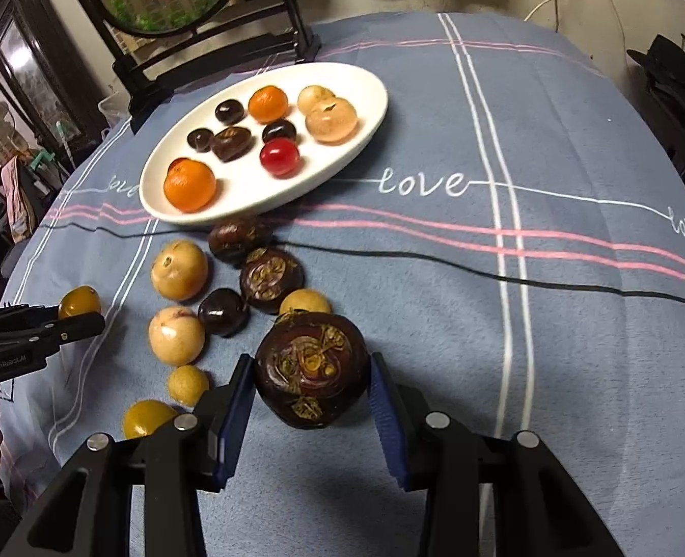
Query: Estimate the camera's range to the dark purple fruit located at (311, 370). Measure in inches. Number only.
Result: 4.2
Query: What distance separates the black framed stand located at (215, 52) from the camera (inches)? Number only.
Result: 15.4
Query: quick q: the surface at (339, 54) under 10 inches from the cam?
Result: no
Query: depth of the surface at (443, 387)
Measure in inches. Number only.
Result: 5.7
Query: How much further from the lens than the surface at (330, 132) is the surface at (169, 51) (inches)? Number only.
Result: 5.3
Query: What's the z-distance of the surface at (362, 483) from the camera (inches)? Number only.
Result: 5.0
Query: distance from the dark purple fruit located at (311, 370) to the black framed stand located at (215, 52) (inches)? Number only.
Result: 21.3
